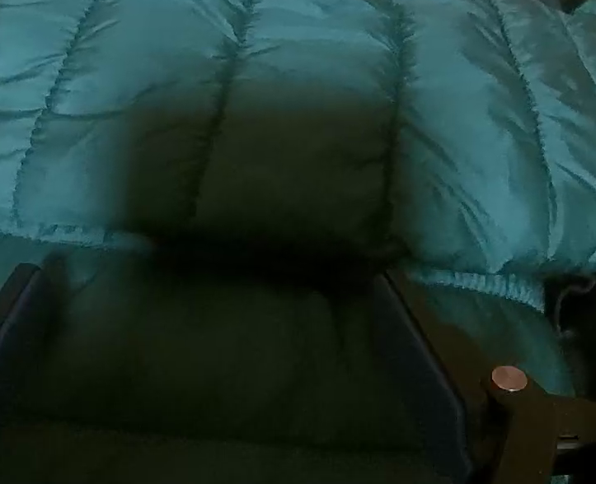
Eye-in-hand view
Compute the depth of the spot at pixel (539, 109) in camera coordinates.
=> Looks like 14.8 centimeters.
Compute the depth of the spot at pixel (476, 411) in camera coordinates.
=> Looks like 7.6 centimeters.
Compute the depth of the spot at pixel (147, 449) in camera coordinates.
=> Looks like 10.3 centimeters.
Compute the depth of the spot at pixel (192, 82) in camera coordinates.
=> Looks like 12.5 centimeters.
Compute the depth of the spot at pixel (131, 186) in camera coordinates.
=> Looks like 11.6 centimeters.
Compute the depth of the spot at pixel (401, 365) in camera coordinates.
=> Looks like 10.0 centimeters.
